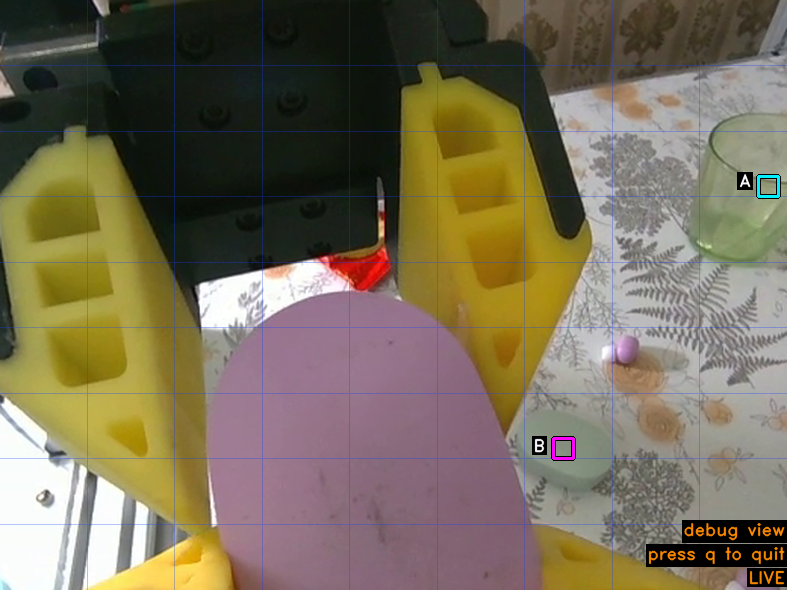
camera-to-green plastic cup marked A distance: 39cm
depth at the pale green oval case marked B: 37cm
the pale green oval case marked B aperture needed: 5cm
